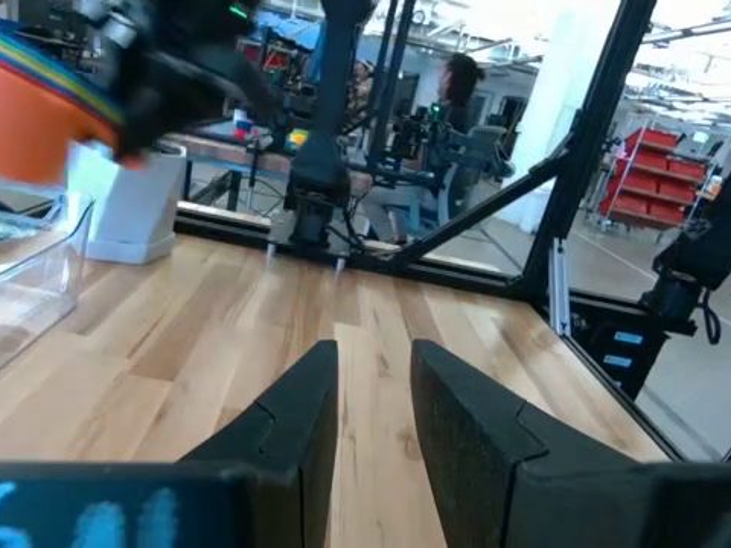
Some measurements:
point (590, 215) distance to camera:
5237 millimetres.
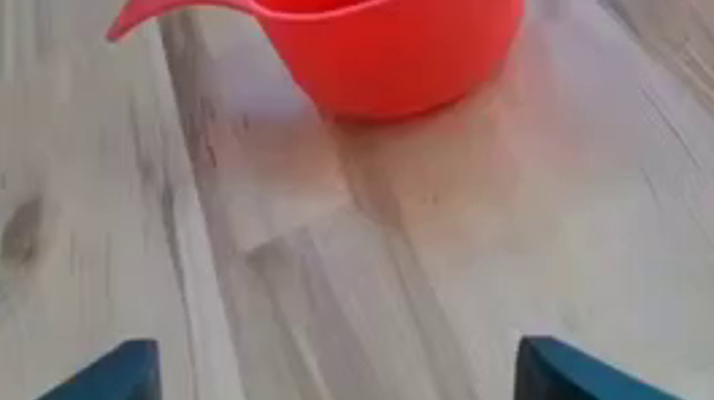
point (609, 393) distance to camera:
90 millimetres.
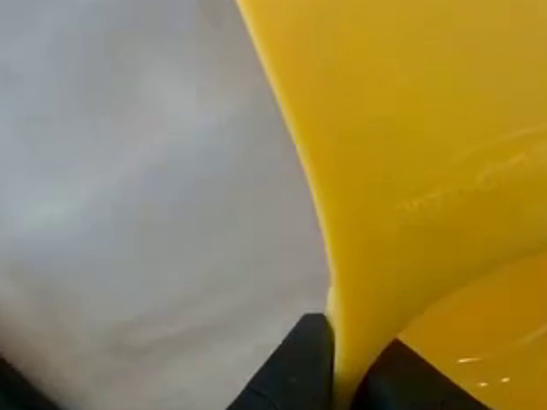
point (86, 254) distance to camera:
199 millimetres.
